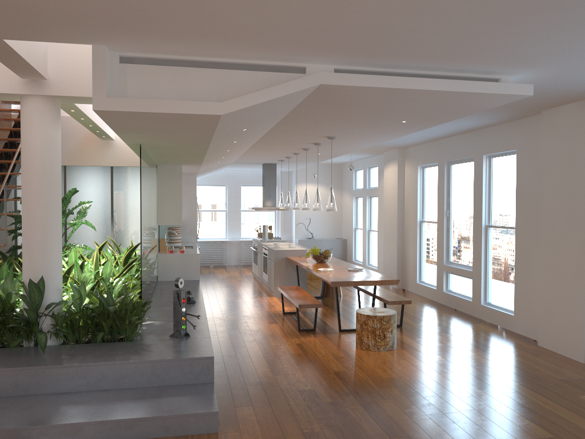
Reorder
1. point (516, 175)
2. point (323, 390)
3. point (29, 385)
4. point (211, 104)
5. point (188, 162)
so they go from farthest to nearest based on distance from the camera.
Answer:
point (188, 162) > point (516, 175) > point (323, 390) > point (29, 385) > point (211, 104)

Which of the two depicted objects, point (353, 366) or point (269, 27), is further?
point (353, 366)

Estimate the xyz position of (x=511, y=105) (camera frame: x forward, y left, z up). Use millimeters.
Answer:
(5495, -2376, 1236)

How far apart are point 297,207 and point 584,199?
15.3 feet

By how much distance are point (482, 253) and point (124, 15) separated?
5.90m

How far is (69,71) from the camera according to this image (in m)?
4.46

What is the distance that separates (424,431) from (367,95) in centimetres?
262

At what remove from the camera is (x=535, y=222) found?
20.0 ft

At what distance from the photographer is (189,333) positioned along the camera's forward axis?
4923mm

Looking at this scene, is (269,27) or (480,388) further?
(480,388)

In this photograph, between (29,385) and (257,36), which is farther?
(29,385)

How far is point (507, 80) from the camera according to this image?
4.25 metres

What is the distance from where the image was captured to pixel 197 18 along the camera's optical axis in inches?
116

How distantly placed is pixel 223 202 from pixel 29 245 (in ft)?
30.3

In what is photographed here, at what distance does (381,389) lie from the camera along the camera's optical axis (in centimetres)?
446

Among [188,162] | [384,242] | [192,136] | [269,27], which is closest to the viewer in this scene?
[269,27]

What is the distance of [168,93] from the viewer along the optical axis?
369 centimetres

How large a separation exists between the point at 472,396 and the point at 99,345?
326 cm

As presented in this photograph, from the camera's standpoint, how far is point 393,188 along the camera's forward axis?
9948 millimetres

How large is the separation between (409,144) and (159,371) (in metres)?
6.39

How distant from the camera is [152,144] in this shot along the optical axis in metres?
5.48

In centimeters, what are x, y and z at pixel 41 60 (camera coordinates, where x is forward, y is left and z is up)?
(423, 210, 132)

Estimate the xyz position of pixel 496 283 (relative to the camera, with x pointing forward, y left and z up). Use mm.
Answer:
(7003, -2823, -881)
